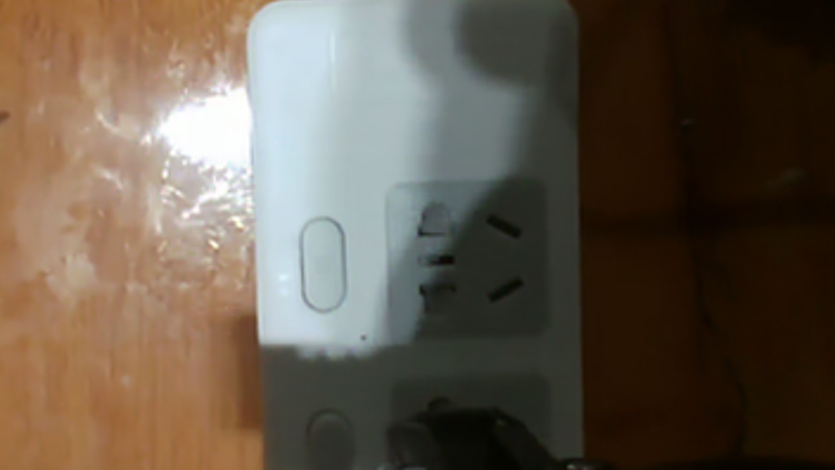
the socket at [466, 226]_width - 1.3 in
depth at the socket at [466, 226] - 9.0 in
